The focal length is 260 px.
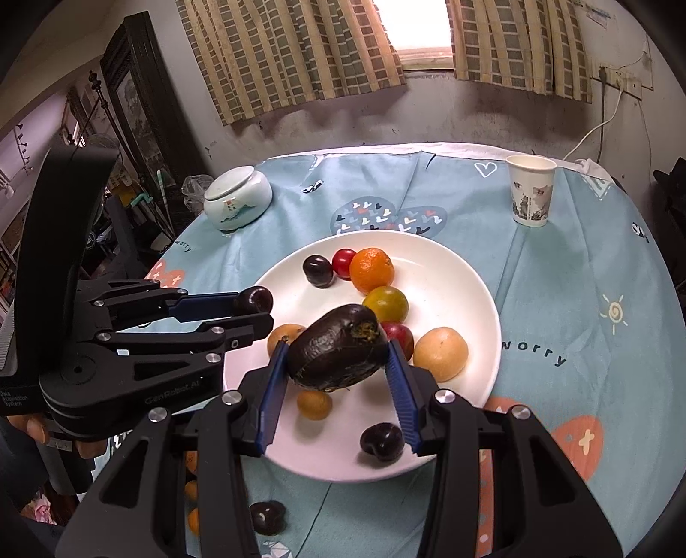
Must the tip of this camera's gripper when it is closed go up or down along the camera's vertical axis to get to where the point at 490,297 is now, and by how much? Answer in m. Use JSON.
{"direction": "up", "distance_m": 0.022}

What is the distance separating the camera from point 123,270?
1.48 meters

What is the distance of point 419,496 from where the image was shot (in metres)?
0.14

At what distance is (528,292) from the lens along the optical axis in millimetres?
219

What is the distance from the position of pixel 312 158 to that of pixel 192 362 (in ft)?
1.92

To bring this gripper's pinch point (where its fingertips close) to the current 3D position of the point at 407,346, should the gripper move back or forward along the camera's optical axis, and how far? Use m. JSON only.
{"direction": "forward", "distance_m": 0.064}

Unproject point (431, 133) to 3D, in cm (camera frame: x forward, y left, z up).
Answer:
(84.6, -34.7, 55.8)

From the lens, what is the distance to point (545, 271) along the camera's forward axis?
0.23 metres

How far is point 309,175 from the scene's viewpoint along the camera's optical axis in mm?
520

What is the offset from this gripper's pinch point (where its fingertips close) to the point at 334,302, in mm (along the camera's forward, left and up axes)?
(150, 7, 13)

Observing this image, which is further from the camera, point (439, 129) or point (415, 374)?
point (439, 129)

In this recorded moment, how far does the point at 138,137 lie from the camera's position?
3.737 ft

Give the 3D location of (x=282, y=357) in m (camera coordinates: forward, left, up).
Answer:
(0.102, 0.023, -0.031)

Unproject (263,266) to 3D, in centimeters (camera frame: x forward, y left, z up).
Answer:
(36.1, 10.7, 2.0)

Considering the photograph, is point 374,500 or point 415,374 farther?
point 374,500

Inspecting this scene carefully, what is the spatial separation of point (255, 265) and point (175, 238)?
5.131 ft

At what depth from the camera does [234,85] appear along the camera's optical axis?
2.695 feet

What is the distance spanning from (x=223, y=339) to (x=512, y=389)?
21.4cm

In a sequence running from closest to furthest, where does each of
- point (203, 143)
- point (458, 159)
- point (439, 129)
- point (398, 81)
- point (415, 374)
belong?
point (415, 374) < point (458, 159) < point (398, 81) < point (439, 129) < point (203, 143)

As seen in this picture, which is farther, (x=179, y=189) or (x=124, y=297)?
(x=179, y=189)

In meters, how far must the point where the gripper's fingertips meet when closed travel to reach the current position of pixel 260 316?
0.06

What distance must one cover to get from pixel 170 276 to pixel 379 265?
0.39m

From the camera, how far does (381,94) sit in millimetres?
797

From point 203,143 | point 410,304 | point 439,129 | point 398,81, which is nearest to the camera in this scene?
point 410,304

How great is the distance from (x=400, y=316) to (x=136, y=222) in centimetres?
337.9

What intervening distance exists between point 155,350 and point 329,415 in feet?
0.50

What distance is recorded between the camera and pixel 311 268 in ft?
0.91
